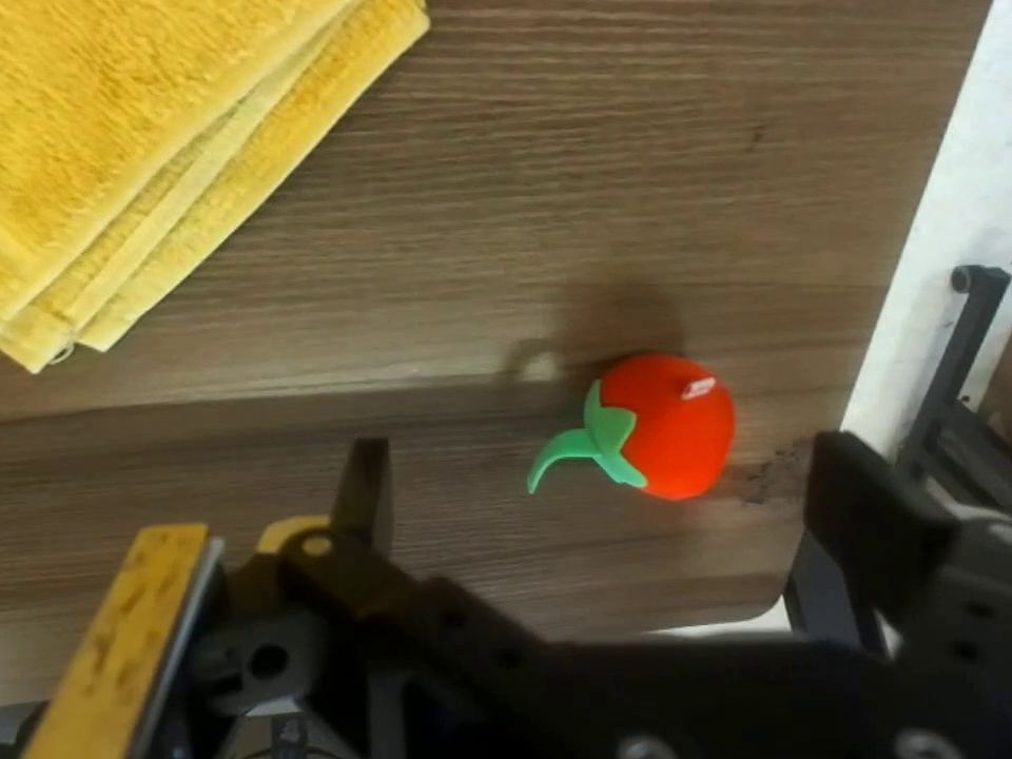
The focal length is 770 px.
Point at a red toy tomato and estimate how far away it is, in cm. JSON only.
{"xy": [673, 427], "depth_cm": 27.3}
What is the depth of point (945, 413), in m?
1.490
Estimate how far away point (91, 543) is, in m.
0.315
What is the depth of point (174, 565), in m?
0.106
